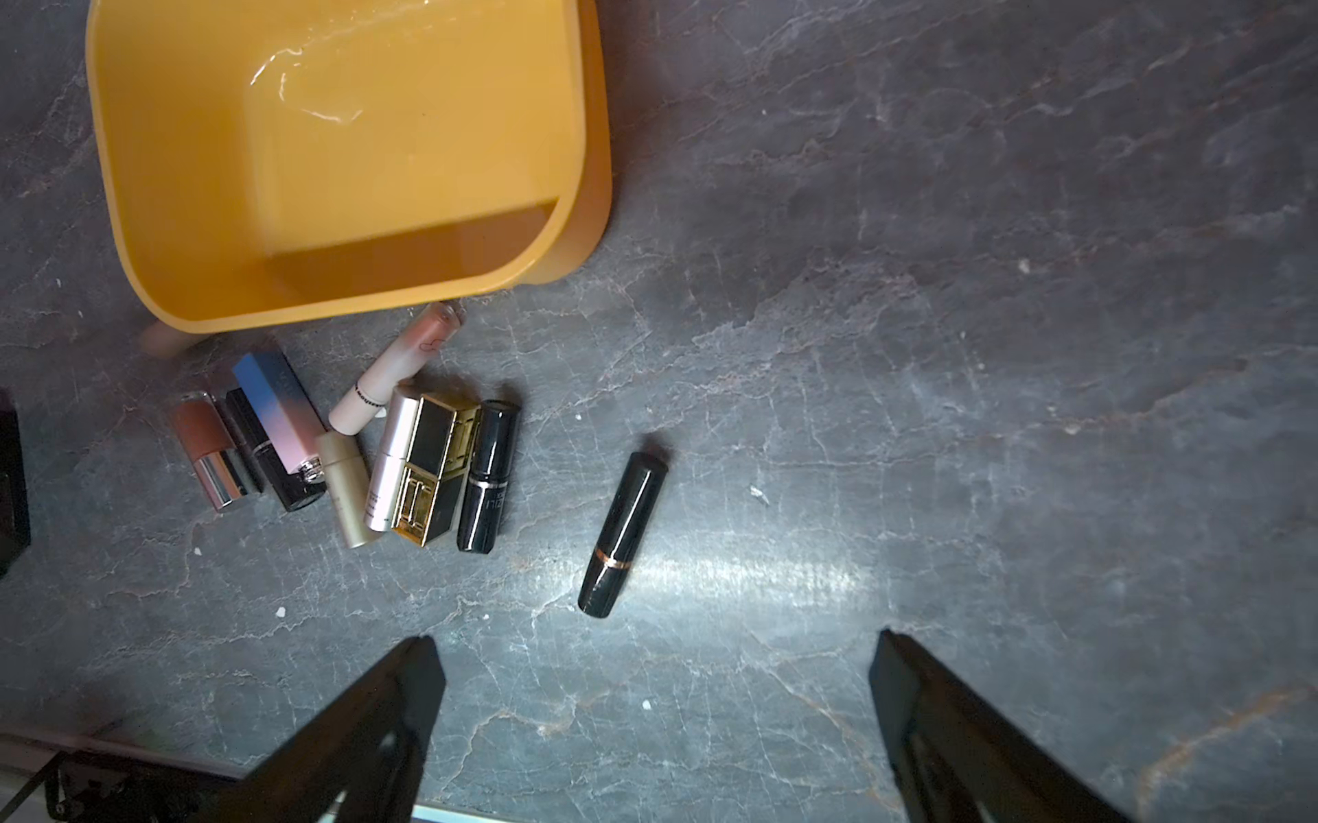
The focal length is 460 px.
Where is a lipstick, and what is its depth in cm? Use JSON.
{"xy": [642, 478], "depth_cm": 22.1}
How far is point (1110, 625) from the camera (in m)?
0.191
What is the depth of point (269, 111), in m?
0.268
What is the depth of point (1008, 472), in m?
0.195
